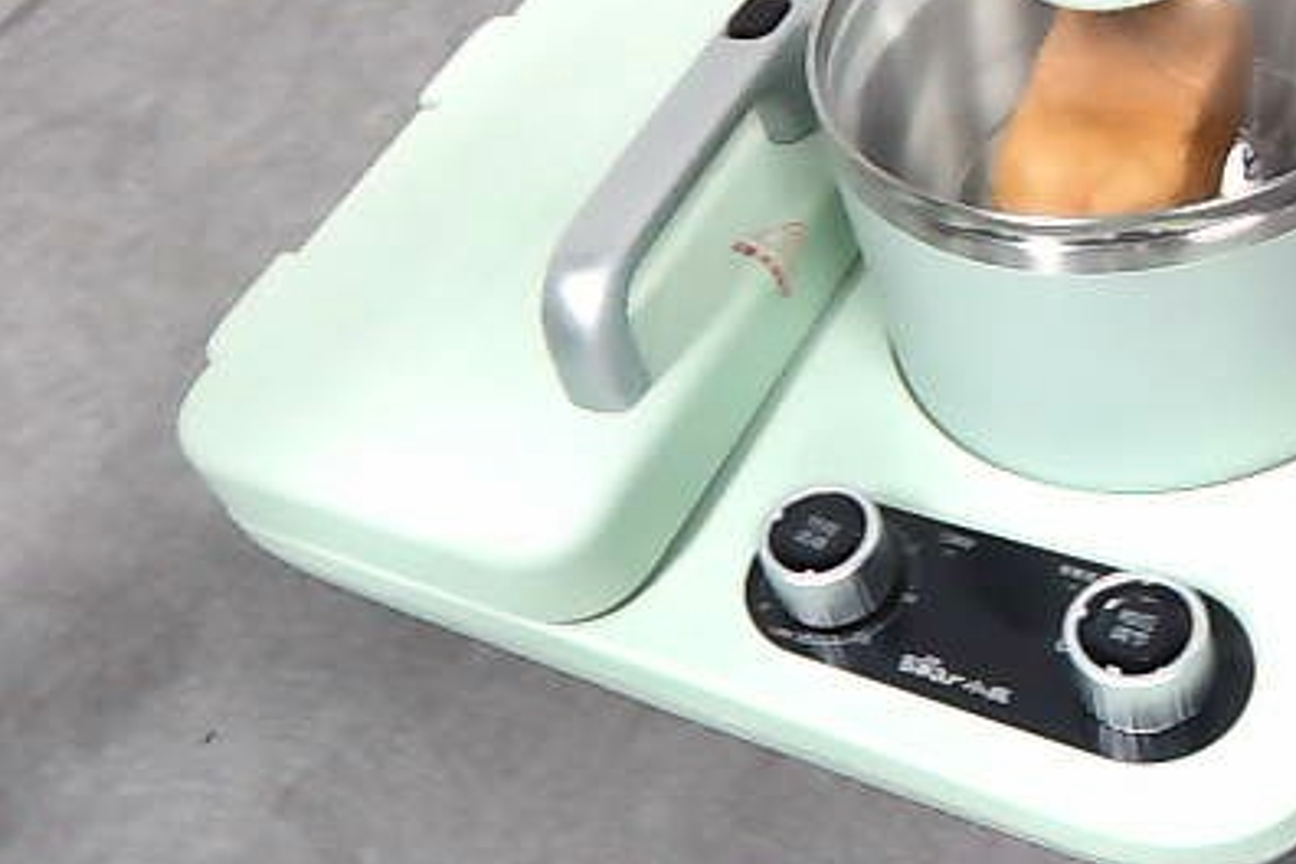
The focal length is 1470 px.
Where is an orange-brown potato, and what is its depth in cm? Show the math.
Pixel: (1134, 103)
Opposite edges: (1019, 101), (1245, 101)
Size in the image = 1245 - 1019 = 226 px
Real size ≈ 5.6 cm
Distance from the camera = focal length · real size / size in the image = 1470 · 5.6 / 226 = 36.4 cm
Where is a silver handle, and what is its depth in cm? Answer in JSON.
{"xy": [751, 70], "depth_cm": 41.5}
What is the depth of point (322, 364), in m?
0.453
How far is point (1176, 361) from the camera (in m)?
0.342
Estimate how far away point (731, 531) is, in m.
0.414
